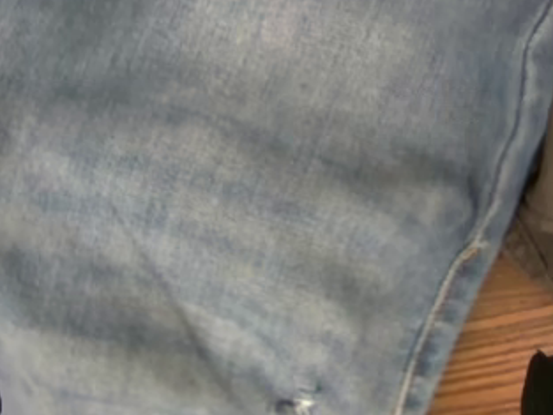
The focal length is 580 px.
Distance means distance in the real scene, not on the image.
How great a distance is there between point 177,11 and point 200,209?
0.075 meters

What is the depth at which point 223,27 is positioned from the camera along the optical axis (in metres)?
0.208

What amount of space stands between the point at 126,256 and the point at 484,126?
0.474 ft

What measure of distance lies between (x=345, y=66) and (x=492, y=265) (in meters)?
0.102

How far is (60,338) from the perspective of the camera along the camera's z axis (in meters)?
0.241

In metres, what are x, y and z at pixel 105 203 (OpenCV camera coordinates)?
(-0.068, -0.002, 0.226)

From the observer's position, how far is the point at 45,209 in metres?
0.230

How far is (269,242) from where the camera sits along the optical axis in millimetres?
221

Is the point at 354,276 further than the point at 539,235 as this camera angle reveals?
Yes

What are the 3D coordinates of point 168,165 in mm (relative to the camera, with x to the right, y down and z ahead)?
(-42, -17, 220)

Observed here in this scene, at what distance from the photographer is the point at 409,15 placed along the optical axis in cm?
19.8

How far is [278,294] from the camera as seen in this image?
0.744ft

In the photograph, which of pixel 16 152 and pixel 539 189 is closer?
pixel 539 189

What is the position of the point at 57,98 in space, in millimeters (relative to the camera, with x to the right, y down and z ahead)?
(-87, -43, 222)

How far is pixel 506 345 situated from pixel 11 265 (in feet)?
0.683

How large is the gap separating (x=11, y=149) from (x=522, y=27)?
0.649 ft

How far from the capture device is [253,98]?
0.698 ft

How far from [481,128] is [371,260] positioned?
6.3 centimetres

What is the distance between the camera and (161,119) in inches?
8.57

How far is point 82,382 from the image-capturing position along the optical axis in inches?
9.66

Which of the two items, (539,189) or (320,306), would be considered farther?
(320,306)
